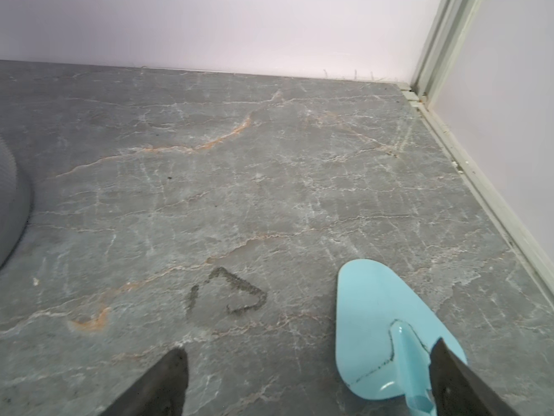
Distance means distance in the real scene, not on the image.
Prompt: What's the distance between pixel (323, 362) and pixel (448, 128)? Round it. Don't use digits.
Response: fifteen inches

Prompt: Is pixel (205, 208) more remote from the camera than the light-blue trowel at (376, 318)? Yes or no?
Response: yes

Prompt: Straight-line distance, the light-blue trowel at (376, 318) to pixel (205, 208)? Round it. Don't use digits.
Response: six inches

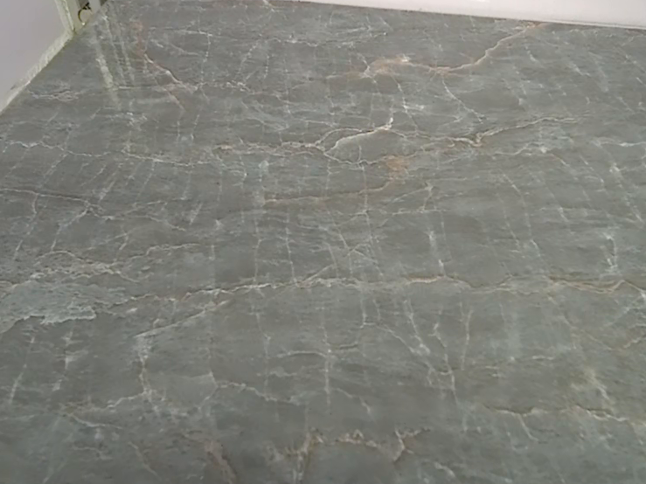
Prompt: What's the distance between the worktop at (416, 276) and pixel (48, 41)? Round it. Don't use digits.
Response: thirteen inches

Prompt: Is pixel (48, 41) more remote from the camera than the worktop at (416, 276)? Yes or no?
Response: yes

Prompt: Straight-line distance, pixel (504, 32) to pixel (224, 133)? Round it. Don't use digits.
Response: eight inches

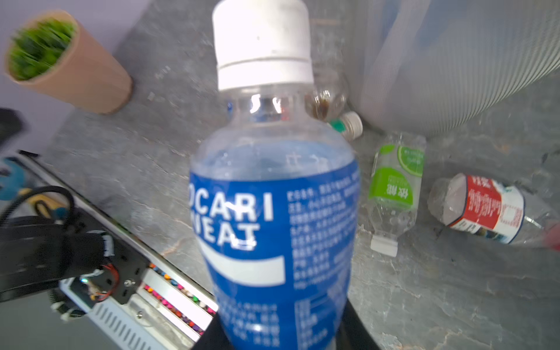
Prompt: What's the distance between pixel (245, 335) and the white cap at (262, 42)? Round it. Don't use digits.
Response: three inches

Prompt: Is pixel (386, 270) more remote from the camera than the white cap at (262, 42)? Yes or no?
Response: yes

Prompt: Straight-line distance, pixel (368, 227) to pixel (474, 127)? Round it. Don't use digits.
Response: nine inches

